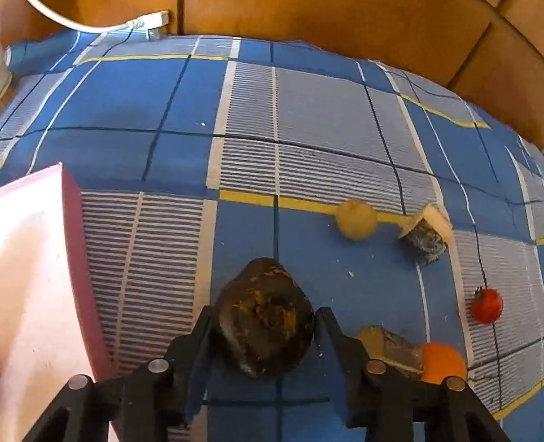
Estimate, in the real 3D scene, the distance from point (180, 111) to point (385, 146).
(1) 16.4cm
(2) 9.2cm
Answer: (1) 16.4cm
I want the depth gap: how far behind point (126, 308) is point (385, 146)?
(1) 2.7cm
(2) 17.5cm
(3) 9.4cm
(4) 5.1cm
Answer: (3) 9.4cm
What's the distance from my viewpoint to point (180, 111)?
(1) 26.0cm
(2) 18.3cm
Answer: (2) 18.3cm
